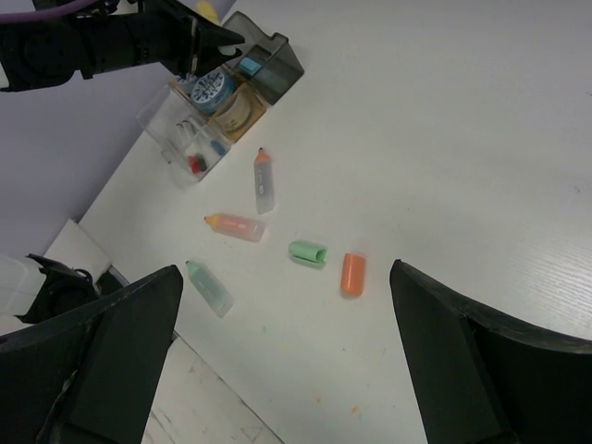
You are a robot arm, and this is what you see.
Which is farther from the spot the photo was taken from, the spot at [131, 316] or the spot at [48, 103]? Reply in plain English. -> The spot at [48, 103] is deeper.
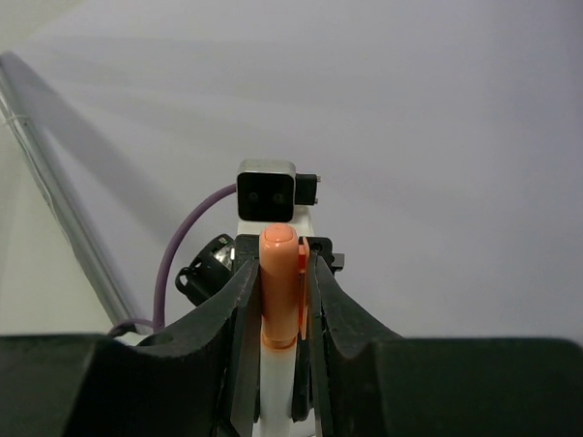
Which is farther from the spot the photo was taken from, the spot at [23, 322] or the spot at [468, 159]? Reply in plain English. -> The spot at [23, 322] is deeper.
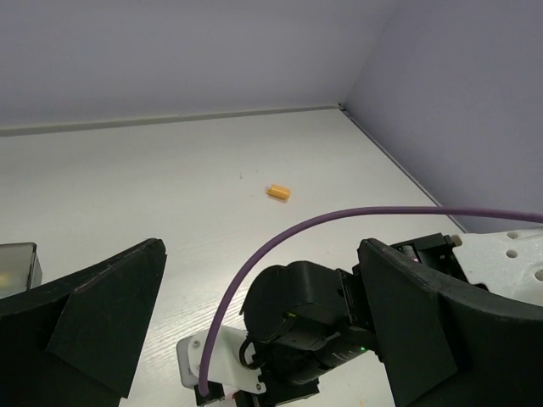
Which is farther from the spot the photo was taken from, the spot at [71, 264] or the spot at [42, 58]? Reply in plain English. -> The spot at [42, 58] is deeper.
